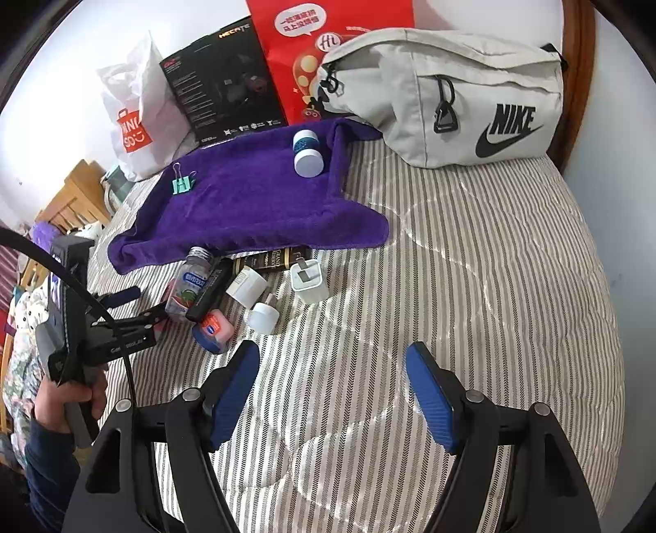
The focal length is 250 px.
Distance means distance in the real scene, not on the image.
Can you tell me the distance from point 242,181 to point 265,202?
0.244ft

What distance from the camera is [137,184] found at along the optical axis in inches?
18.28

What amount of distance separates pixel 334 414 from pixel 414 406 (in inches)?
2.44

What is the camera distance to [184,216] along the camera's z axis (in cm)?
32.7

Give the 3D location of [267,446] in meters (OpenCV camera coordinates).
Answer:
(-0.053, 0.136, 0.167)

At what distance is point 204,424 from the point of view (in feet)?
0.201

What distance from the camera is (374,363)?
0.190 meters

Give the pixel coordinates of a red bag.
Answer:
(290,51)

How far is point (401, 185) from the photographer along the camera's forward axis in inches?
11.08

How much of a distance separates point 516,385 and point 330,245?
215mm

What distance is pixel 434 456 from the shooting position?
144 millimetres

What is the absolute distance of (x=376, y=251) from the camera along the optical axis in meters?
0.241

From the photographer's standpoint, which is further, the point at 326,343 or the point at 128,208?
the point at 128,208

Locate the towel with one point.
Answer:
(254, 205)

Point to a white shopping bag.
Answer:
[131, 119]

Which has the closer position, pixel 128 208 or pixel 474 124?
pixel 474 124

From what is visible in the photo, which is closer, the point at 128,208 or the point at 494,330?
the point at 494,330

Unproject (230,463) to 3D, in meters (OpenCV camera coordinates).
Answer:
(-0.089, 0.160, 0.161)

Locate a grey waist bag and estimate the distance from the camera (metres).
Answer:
[451,90], 0.188 metres

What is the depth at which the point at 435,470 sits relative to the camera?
13.8cm

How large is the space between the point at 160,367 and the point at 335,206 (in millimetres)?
250

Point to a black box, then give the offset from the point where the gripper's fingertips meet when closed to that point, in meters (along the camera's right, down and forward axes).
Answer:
[221,82], offset (-0.201, -0.388, 0.186)
